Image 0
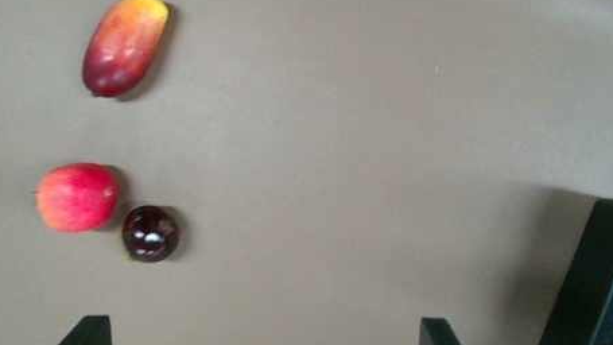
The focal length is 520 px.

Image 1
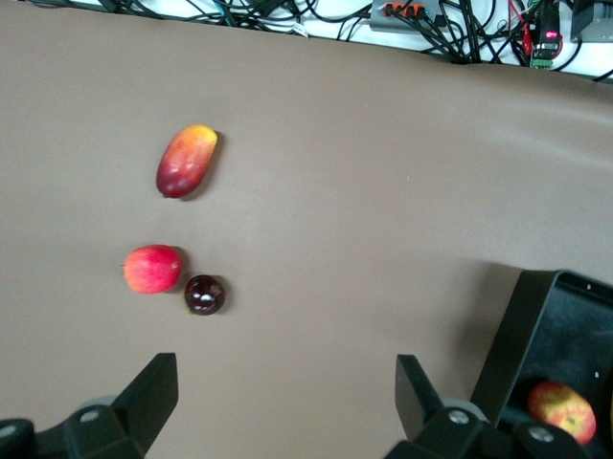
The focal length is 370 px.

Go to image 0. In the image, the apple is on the left.
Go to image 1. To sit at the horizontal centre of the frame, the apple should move right.
